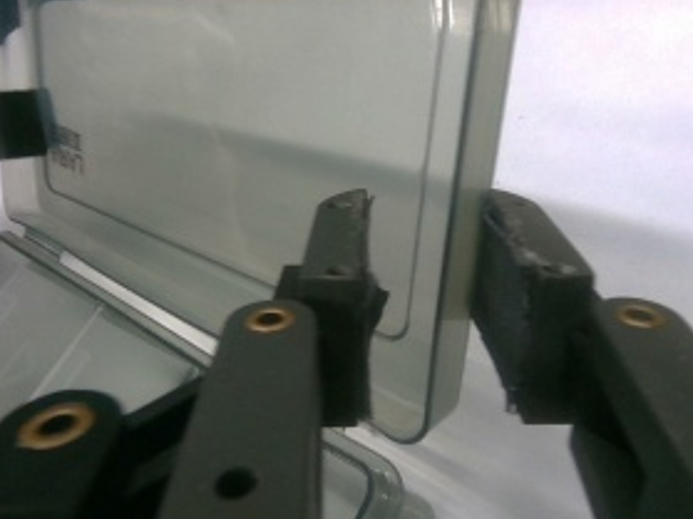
* **the box at pixel (8, 333) observed depth:** 182mm
* **point (664, 358) z-depth:** 60mm
* **straight-line distance point (602, 376) to the box at pixel (8, 333):** 184mm
* **distance camera to point (652, 50):** 174mm
* **distance camera to point (602, 376):** 64mm
* **camera range to point (294, 351):** 69mm
* **point (597, 440)/point (520, 515) closer to camera:** point (597, 440)
